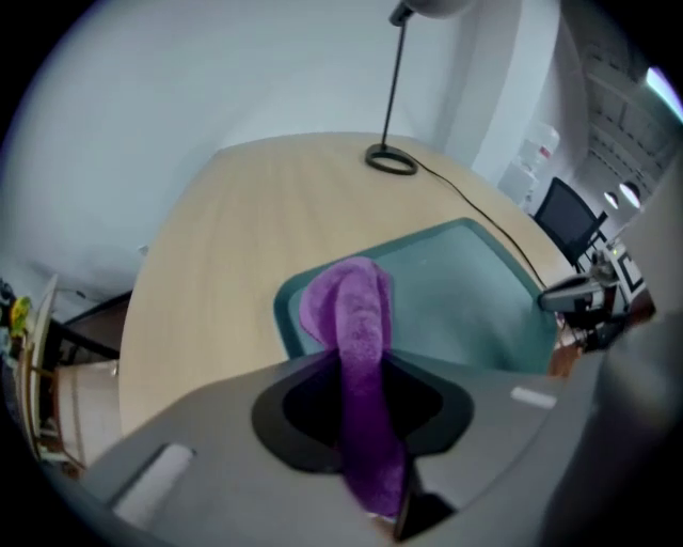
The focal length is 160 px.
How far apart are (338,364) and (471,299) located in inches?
7.02

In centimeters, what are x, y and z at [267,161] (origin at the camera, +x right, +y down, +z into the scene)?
(-18.8, -26.3, 31.9)

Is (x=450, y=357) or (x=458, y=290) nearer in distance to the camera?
(x=450, y=357)

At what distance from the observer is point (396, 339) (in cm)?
13.6

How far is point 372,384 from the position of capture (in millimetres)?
91

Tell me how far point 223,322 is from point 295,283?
3.08 inches

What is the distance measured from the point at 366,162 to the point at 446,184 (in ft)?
0.748

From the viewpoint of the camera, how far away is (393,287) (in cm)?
16.6

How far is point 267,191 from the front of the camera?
0.804 ft

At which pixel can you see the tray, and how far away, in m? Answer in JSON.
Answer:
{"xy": [459, 290], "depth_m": 0.175}

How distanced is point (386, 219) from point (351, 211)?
0.179ft

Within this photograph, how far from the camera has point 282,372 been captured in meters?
0.070

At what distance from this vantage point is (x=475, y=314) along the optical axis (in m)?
0.158

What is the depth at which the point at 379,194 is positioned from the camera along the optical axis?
10.73 inches

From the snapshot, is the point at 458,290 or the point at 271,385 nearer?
the point at 271,385

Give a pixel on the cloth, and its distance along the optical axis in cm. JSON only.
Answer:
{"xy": [352, 322], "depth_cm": 10.5}

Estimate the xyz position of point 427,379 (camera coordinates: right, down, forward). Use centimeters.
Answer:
(3.8, 5.1, 6.2)

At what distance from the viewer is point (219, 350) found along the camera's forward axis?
110 mm

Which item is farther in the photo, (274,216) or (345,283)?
(274,216)
